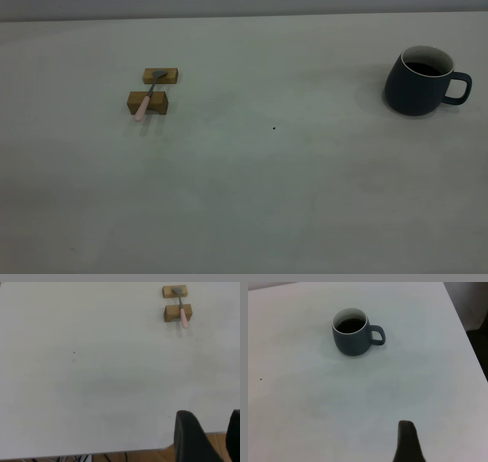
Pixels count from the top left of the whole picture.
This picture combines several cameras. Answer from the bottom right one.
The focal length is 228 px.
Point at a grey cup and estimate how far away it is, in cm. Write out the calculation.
Position in the image: (353, 338)
Edge pixels: (346, 308), (366, 351)
Span in pixels = √((366 - 346)² + (351 - 308)²) = 47 px
True span ≈ 11.3 cm
Depth = focal length · true span / span in pixels = 228 · 11.3 / 47 = 54.8 cm
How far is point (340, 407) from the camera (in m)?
0.503
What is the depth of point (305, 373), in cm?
55.1
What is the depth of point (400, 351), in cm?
56.8
